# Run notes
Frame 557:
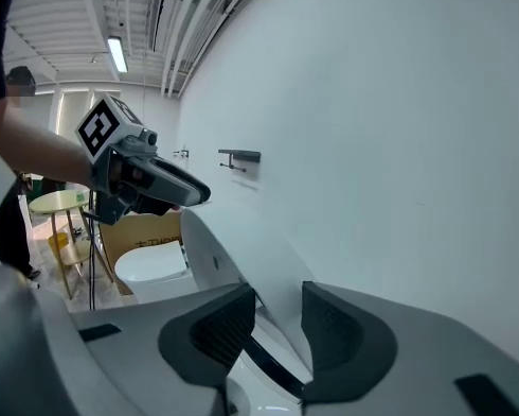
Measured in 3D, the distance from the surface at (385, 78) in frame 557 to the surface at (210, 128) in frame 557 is 1361mm.
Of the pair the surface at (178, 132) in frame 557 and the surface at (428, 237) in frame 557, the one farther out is the surface at (178, 132) in frame 557.
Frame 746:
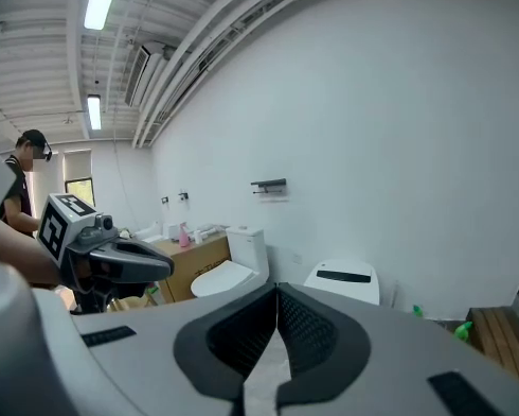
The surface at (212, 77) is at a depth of 1684mm.
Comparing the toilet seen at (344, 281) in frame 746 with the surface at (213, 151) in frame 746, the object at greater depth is the surface at (213, 151) in frame 746.
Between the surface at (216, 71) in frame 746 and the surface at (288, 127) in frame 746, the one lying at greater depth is the surface at (216, 71) in frame 746.
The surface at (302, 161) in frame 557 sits 517mm from the camera.
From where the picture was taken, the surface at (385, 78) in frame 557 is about 261mm away.
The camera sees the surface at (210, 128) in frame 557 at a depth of 1332mm.
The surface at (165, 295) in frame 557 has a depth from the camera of 832mm.
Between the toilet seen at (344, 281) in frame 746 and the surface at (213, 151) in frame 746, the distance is 1824mm.
